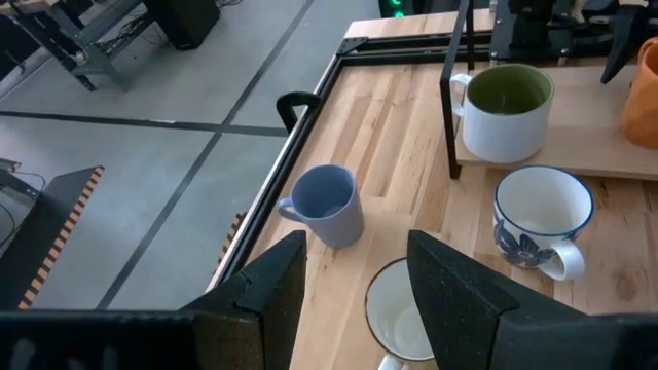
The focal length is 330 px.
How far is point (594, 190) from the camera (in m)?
0.427
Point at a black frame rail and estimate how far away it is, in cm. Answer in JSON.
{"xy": [455, 45], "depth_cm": 40.0}
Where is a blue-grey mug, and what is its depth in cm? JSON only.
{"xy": [323, 204], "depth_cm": 48.1}
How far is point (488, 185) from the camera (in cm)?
47.8
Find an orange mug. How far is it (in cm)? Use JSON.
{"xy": [641, 109], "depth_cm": 36.1}
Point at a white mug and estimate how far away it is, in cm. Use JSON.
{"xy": [545, 199], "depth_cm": 35.8}
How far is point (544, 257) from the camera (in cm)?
34.1
